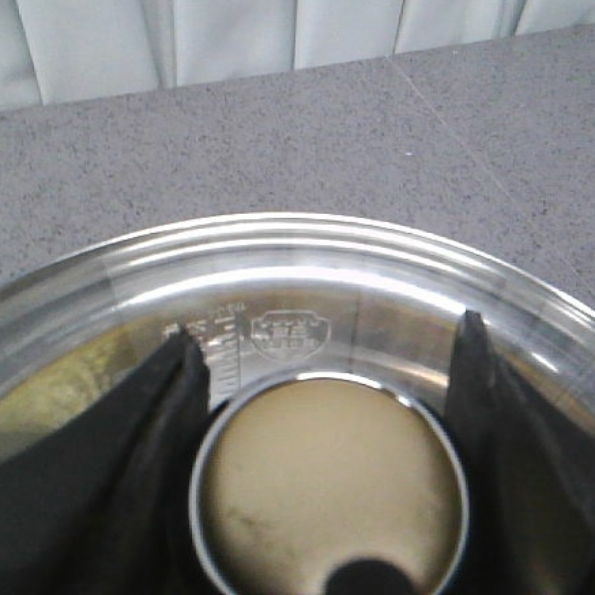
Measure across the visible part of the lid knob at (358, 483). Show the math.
Physical size ≈ 4.0 cm
Edges: (191, 483), (466, 483)
Size in pixels = 466 - 191 = 275 px
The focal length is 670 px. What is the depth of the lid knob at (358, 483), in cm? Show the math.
Depth = focal length · physical size / size in pixels = 670 · 4.0 / 275 = 9.7 cm
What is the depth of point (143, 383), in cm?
9.8
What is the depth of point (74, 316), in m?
0.180
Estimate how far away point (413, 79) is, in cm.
55.1
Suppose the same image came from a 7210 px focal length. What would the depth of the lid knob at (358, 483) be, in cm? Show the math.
Depth = focal length · physical size / size in pixels = 7210 · 4.0 / 275 = 104.9 cm
